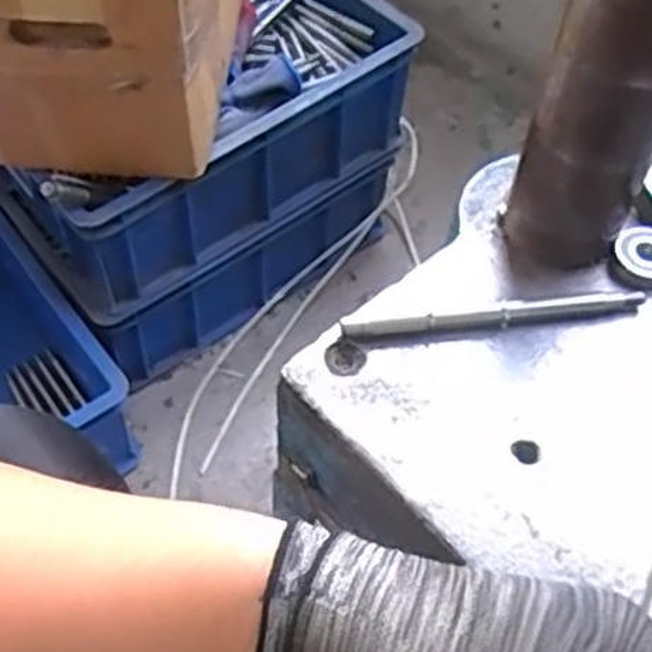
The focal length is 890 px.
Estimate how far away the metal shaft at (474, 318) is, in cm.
47.9
